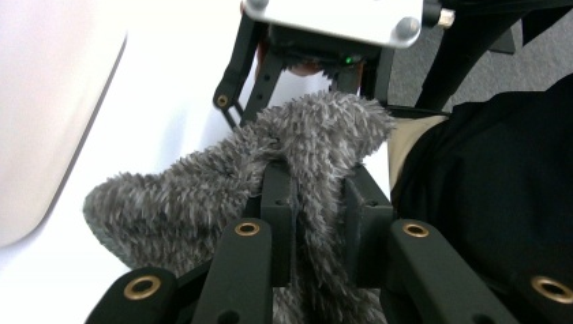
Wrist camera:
### How far is it from the spot at (394, 18) over to the spot at (218, 117)? Report lengths in centimetres. Round it.
20

### From this vantage point, how far off is the grey sock at (202, 196)? Report lengths in centimetres. Round it.
9

### How far do you reckon the spot at (550, 158) is from the grey sock at (202, 196)? Report lengths in centimetres. Round it.
38

### Could you estimate how far the spot at (218, 117) is from the camera? Report lengths in centimetres. Round it.
29

### From where the camera is, is the spot at (394, 18) the more distant one compared to the spot at (202, 44)? (Y/N)
N

### Is it the case that the spot at (393, 289) lies farther from the camera than the spot at (523, 210)? (Y/N)
N

### Distance from camera: which is greater, the spot at (214, 222) or the spot at (550, 158)?
spot at (550, 158)

